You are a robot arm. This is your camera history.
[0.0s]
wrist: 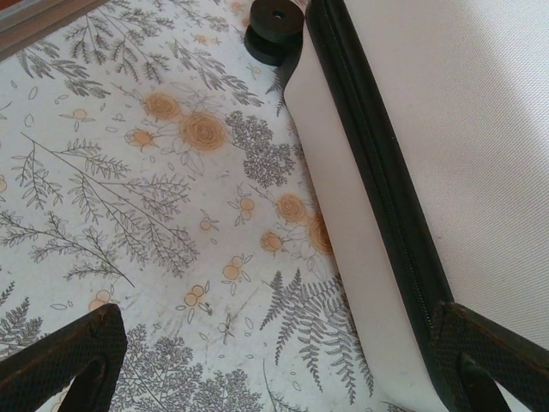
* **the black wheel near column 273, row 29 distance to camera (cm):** 32.9
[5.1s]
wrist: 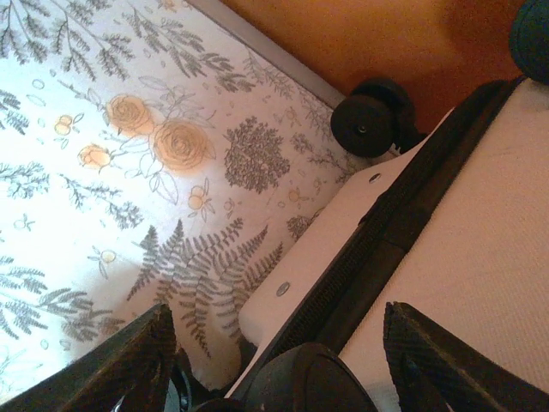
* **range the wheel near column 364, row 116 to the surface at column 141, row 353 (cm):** 25.4
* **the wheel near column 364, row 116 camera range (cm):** 27.9
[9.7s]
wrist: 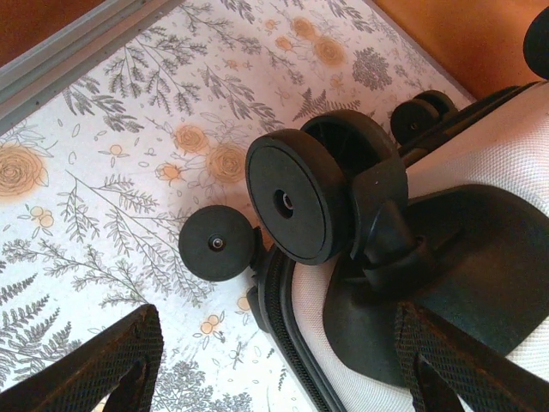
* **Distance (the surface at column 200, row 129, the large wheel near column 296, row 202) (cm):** 20.7
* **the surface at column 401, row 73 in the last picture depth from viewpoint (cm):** 42.8
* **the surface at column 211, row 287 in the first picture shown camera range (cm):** 25.4
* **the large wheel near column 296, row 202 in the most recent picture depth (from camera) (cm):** 14.0
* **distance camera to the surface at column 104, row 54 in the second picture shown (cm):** 23.5
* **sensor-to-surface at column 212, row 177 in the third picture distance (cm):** 30.9
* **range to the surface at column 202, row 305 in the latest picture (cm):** 27.8
